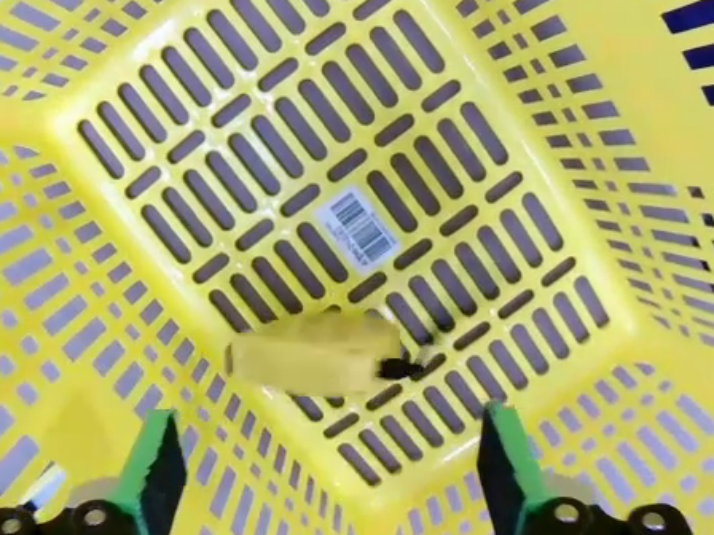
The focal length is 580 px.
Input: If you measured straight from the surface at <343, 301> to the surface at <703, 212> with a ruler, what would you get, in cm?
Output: about 17.0 cm
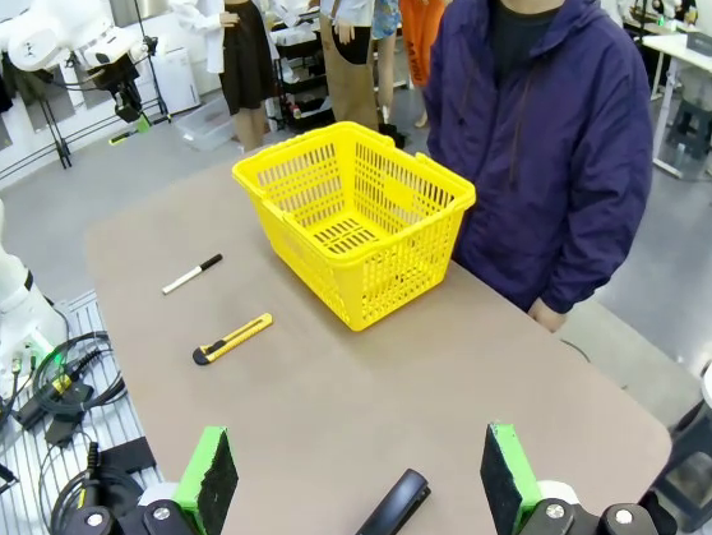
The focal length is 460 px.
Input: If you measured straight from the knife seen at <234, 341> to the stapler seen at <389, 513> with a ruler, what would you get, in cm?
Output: about 37.8 cm
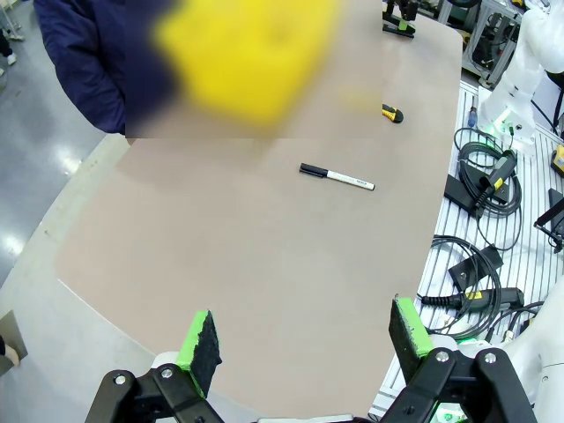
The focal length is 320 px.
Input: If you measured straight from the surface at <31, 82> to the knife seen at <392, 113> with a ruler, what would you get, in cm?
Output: about 310.2 cm
